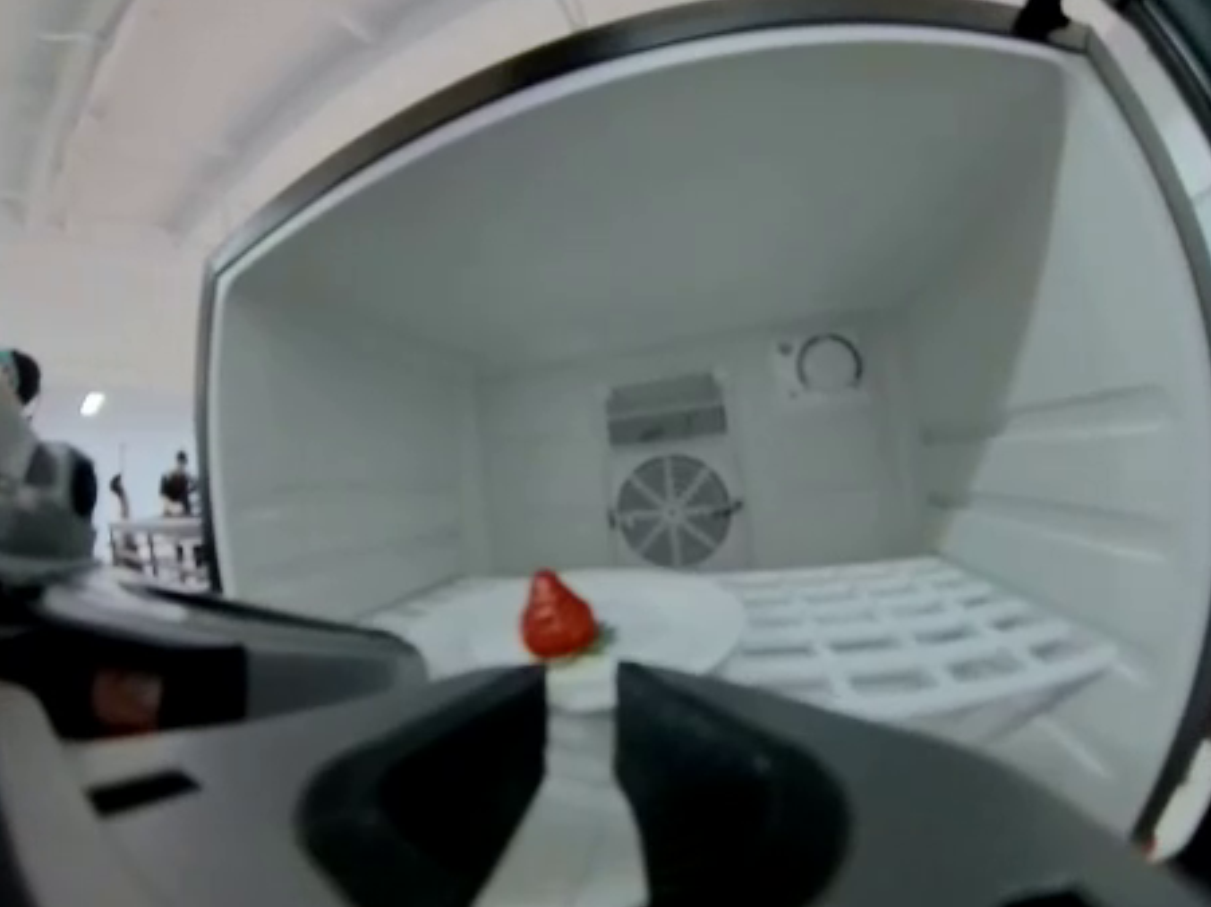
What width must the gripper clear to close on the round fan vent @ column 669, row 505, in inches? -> About 3.2 inches
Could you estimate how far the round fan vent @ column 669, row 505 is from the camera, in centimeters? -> About 28.0 centimeters
